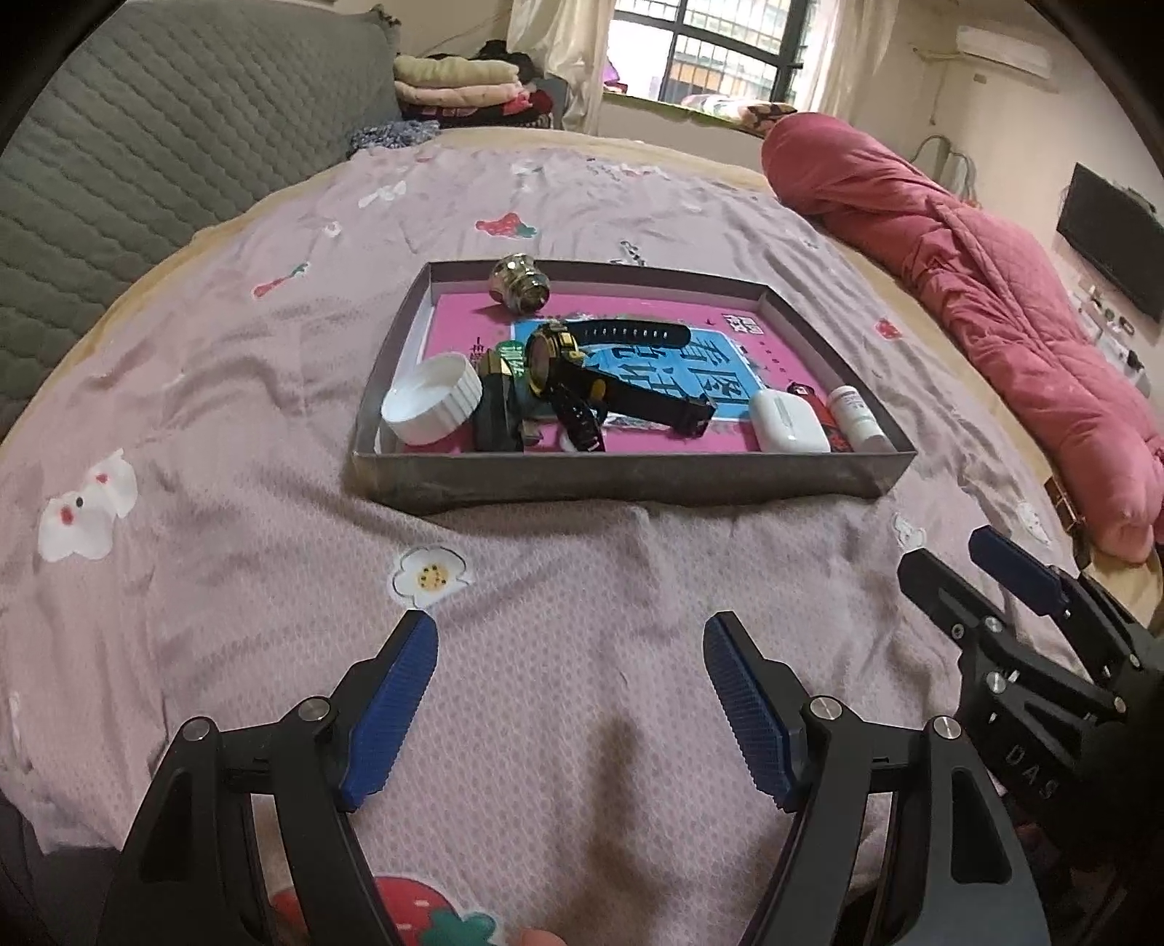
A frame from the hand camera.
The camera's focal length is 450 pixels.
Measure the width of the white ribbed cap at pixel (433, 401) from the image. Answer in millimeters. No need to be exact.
49 millimetres.
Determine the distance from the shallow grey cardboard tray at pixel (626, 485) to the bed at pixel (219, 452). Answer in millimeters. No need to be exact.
220 millimetres.
